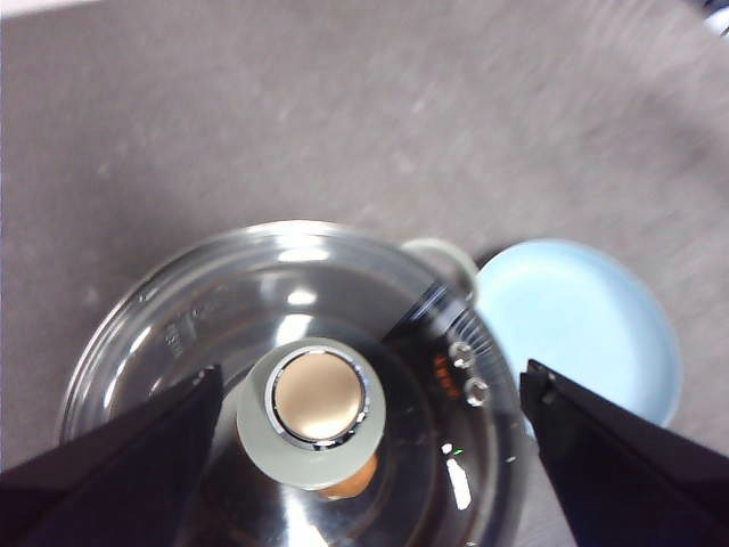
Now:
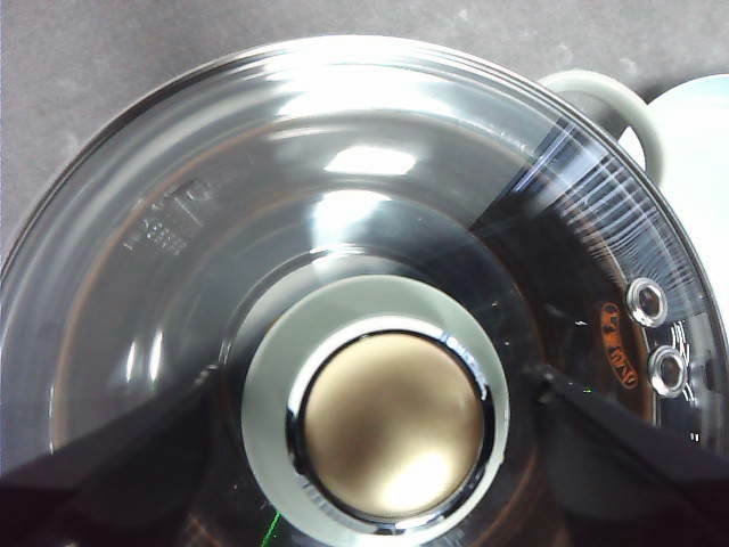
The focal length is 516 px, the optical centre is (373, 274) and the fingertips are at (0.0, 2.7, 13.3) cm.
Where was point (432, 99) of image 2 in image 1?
[348, 258]
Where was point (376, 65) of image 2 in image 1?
[311, 237]
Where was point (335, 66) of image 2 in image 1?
[288, 238]
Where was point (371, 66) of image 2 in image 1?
[308, 238]
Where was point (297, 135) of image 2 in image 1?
[263, 276]
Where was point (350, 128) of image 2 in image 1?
[296, 270]
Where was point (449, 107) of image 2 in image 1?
[359, 263]
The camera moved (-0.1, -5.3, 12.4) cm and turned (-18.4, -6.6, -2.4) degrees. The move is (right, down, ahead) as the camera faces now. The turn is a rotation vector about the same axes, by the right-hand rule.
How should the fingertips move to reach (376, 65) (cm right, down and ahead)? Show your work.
Match in image 1: (311, 237)
Lens distortion: small
Corrected for the turn = (311, 237) rotated by (18.4, 6.6, 2.4) degrees = (374, 60)
Disparity in y = 60 − 65 = -5 px, too small to triangulate
Estimated depth ≈ 16.0 cm
Right of the camera = (x − centre x) × depth ÷ focal length = (376 − 373) × 16.0 ÷ 516 = 0.1 cm
Down from the camera = (y − centre y) × depth ÷ focal length = (65 − 274) × 16.0 ÷ 516 = -6.5 cm
From the fingertips = (right, down, depth) − fingertips = (0.1, -6.5, 16.0) − (0.0, 2.7, 13.3) = (0.1, -9.2, 2.7) cm
If I closed now, would that point be between the fingertips? no
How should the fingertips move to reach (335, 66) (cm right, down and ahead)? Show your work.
Match in image 1: (288, 238)
Lens distortion: small
Corrected for the turn = (288, 238) rotated by (18.4, 6.6, 2.4) degrees = (350, 60)
Disparity in x = 350 − 335 = 15 px
Pixels from centre = 350 − 373 = -23 px
Depth = (focal length × move right − pixels from centre × move ahead) ÷ disparity = (516 × (-0.1) − (-23) × 12.4) ÷ 15 = (-51.6 − (-285.2)) ÷ 15 = 233.6 ÷ 15 = 15.6 cm
Right of the camera = (x − centre x) × depth ÷ focal length = (335 − 373) × 15.6 ÷ 516 = -1.1 cm
Down from the camera = (y − centre y) × depth ÷ focal length = (66 − 274) × 15.6 ÷ 516 = -6.3 cm
From the fingertips = (right, down, depth) − fingertips = (-1.1, -6.3, 15.6) − (0.0, 2.7, 13.3) = (-1.1, -9.0, 2.3) cm
If I closed now, would that point be between the fingertips? no
